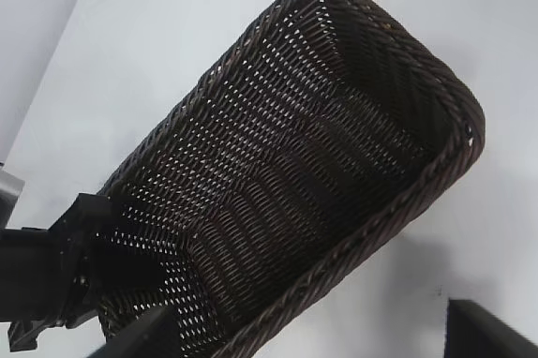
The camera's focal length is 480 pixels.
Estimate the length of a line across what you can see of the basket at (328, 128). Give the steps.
Physical size ≈ 28.9 cm
Edge pixels: (106, 335), (417, 42)
Size in the image = √((417 − 106)² + (335 − 42)²) = 427 px
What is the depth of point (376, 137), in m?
0.372
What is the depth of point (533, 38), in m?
0.363
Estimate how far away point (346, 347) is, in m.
0.352
